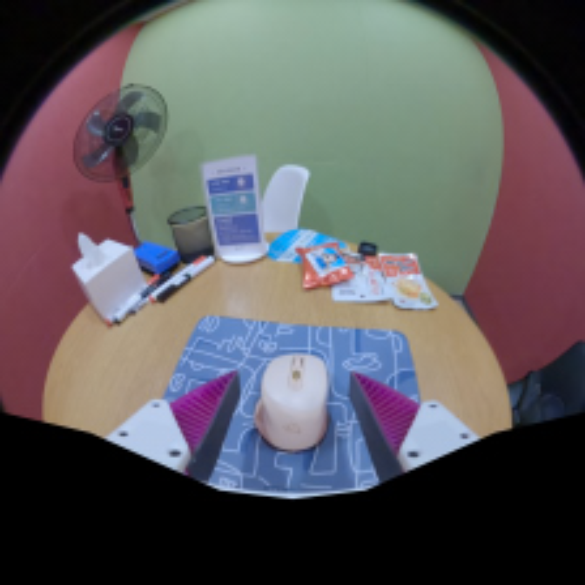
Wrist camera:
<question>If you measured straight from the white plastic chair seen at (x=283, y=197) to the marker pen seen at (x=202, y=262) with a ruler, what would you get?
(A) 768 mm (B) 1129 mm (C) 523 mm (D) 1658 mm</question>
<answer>(C)</answer>
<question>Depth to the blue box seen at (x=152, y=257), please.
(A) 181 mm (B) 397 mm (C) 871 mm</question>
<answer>(B)</answer>
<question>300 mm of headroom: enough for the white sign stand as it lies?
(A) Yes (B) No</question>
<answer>(A)</answer>
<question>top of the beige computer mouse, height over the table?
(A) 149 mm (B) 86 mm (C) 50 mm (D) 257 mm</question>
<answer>(C)</answer>
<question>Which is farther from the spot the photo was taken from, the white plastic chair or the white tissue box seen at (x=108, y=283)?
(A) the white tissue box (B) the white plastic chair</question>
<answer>(B)</answer>
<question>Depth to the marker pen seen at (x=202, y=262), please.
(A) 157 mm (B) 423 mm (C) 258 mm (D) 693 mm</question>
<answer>(B)</answer>
